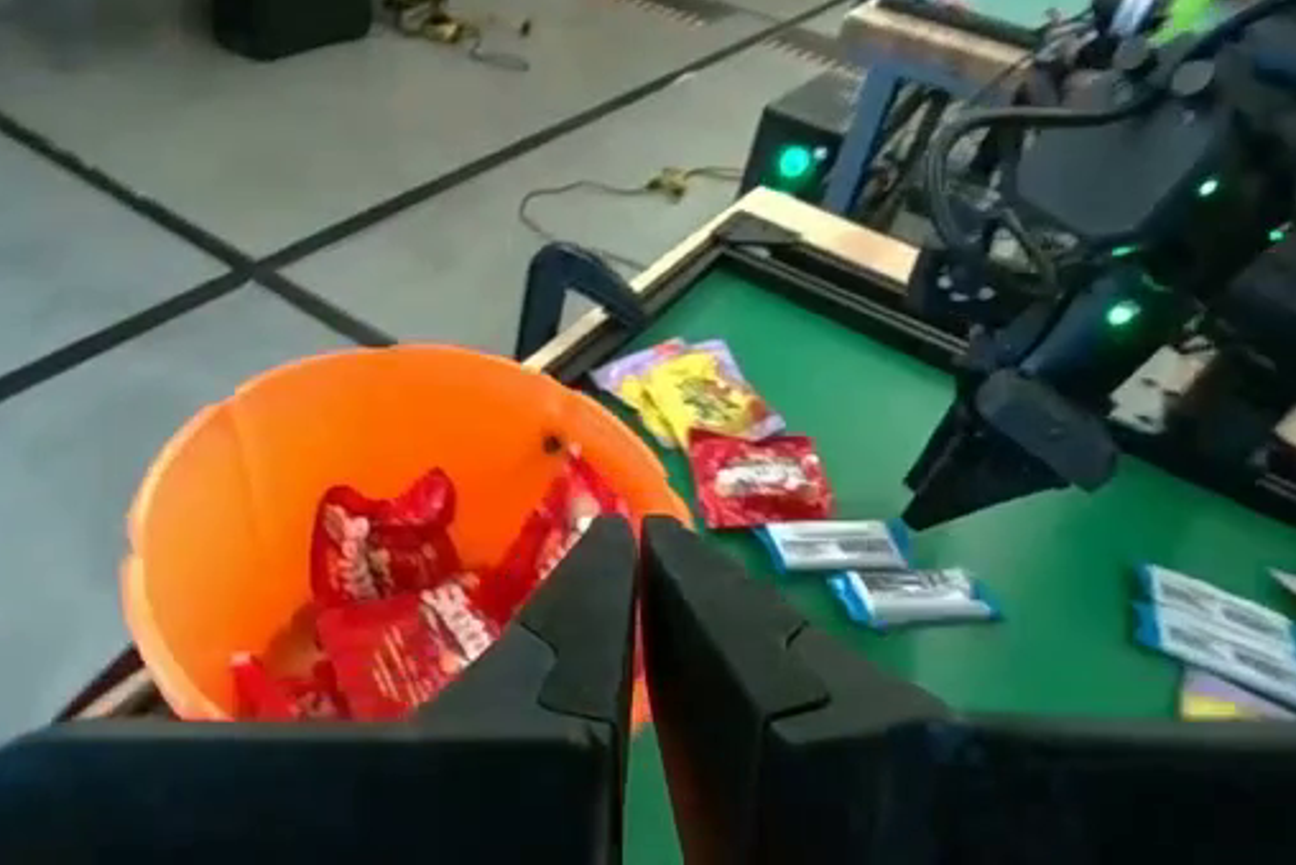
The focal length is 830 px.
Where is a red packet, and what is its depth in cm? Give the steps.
Location: (761, 480)
Edge pixels: (695, 478), (825, 478)
Size in pixels = 825 − 695 = 130 px
Physical size ≈ 7.9 cm
Depth = focal length × physical size ÷ size in pixels = 830 × 7.9 ÷ 130 = 50.4 cm
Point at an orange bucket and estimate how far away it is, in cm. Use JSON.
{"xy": [360, 417], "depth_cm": 32.8}
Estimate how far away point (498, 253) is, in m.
2.331
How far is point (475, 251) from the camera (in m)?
2.325
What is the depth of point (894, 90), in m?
1.524
